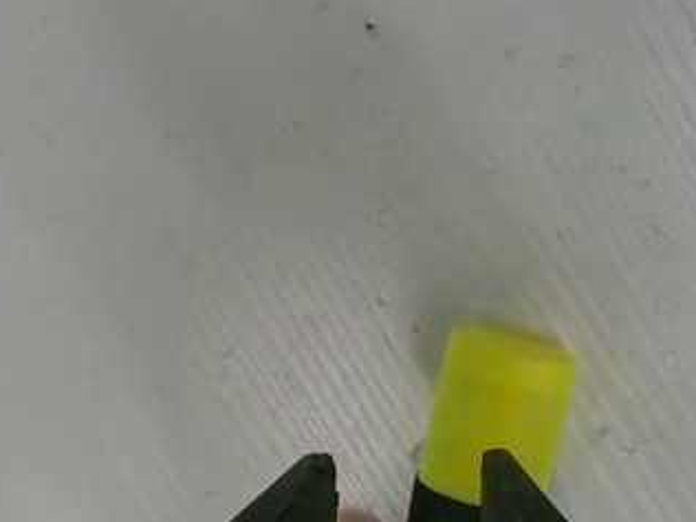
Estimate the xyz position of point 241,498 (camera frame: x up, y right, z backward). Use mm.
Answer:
(-54, -24, -198)

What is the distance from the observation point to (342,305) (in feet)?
0.600

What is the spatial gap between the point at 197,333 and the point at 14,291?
0.043 m

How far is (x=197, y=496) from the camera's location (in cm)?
20.0

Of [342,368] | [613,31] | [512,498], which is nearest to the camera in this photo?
[512,498]

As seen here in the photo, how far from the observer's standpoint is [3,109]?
194mm

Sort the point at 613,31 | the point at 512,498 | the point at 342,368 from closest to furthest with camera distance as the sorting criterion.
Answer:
the point at 512,498 → the point at 613,31 → the point at 342,368

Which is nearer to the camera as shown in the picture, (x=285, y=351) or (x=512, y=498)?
(x=512, y=498)

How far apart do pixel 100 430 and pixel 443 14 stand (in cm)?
11.9

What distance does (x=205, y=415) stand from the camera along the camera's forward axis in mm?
196

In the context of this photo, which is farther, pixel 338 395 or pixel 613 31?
pixel 338 395

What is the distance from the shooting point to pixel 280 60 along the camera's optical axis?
0.177 metres

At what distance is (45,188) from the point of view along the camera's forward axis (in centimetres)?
19.5

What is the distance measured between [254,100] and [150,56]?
2.3 cm

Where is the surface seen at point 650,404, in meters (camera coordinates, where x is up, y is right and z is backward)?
(-0.029, 0.062, -0.170)

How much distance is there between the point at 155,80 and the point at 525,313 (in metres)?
0.088

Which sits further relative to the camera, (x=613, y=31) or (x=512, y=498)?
(x=613, y=31)

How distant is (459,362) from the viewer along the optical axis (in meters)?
0.168

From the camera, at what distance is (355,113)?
0.175m

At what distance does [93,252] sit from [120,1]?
0.170 ft

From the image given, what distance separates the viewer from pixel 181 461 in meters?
0.200

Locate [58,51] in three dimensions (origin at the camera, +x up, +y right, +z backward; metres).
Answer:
(0.042, -0.058, -0.188)

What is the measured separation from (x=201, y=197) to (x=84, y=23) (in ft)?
0.134
